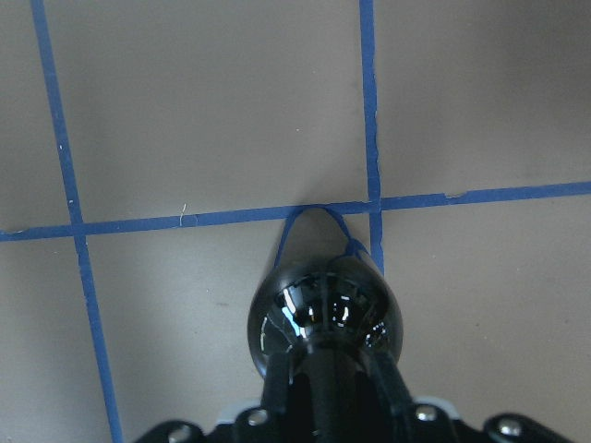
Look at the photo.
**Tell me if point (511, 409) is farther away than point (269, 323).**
Yes

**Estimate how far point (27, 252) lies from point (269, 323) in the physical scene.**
27.0 centimeters

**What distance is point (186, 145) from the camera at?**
33.2 centimeters

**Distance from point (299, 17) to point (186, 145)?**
12.7 centimeters

